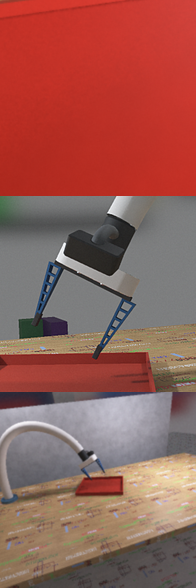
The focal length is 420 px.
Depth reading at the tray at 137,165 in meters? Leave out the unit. 0.181
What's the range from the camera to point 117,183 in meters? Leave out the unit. 0.180
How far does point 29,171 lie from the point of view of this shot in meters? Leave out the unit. 0.167
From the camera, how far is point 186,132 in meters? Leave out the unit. 0.185
